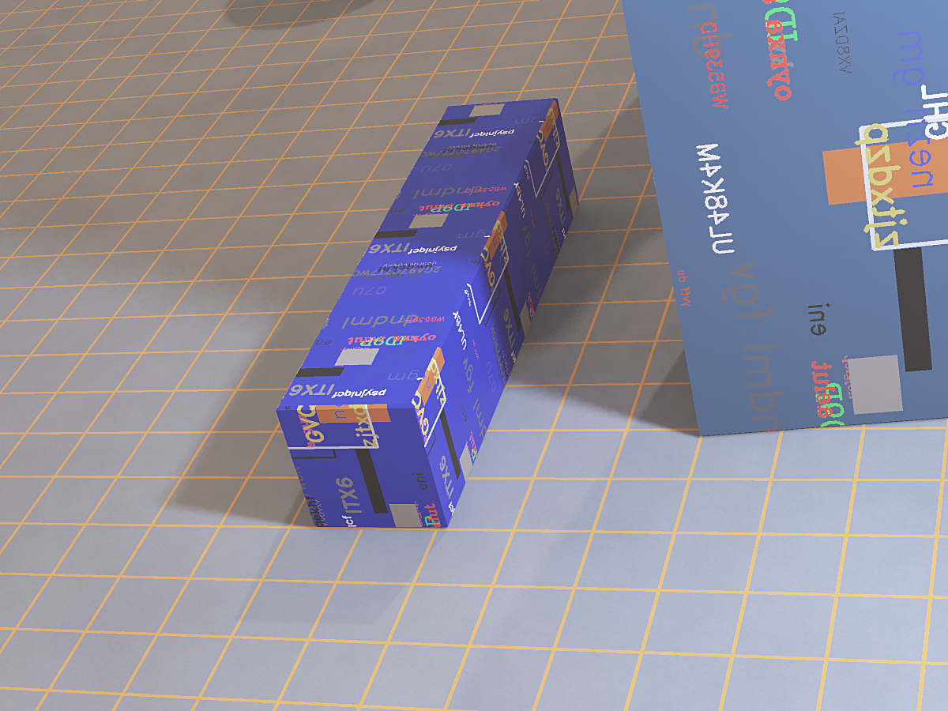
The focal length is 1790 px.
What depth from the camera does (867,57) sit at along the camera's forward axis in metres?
0.423

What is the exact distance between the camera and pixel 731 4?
421 millimetres

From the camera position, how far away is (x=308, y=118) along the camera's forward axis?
0.727 metres

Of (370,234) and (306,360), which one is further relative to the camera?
(370,234)

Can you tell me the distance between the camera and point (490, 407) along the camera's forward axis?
521mm

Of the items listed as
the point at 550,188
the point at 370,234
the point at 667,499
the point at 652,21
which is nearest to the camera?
the point at 652,21

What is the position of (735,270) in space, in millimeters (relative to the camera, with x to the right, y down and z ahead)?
(67, -22, 462)

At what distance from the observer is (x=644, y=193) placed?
0.616 meters

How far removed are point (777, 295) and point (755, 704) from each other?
0.111 m

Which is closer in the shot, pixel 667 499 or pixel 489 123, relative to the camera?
pixel 667 499

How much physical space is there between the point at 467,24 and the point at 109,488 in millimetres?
317

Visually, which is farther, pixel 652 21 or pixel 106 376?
pixel 106 376

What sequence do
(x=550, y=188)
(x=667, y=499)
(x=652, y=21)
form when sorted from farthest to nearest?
(x=550, y=188) → (x=667, y=499) → (x=652, y=21)

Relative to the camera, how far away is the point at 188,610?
480 mm

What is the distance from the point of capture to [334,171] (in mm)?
682

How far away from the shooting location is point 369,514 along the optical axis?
49.0cm

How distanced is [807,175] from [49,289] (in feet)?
1.036

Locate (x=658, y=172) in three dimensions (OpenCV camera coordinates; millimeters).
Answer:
(46, -46, 449)

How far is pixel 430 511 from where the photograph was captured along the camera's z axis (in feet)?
1.585

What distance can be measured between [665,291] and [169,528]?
17.0 cm

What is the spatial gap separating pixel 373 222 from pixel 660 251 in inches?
4.48

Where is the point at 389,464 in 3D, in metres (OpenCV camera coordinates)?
(-0.022, 0.029, 0.477)

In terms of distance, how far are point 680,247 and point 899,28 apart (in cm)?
8.0
